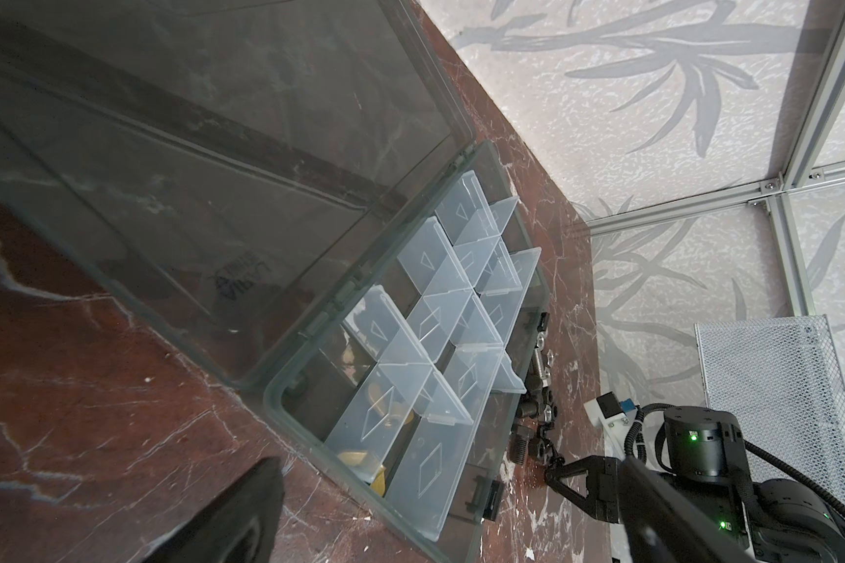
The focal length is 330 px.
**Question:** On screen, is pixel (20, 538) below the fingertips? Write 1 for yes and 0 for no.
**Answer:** 1

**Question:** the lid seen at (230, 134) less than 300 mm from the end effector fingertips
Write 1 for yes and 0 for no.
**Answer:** 1

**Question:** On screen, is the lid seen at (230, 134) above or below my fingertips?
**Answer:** above

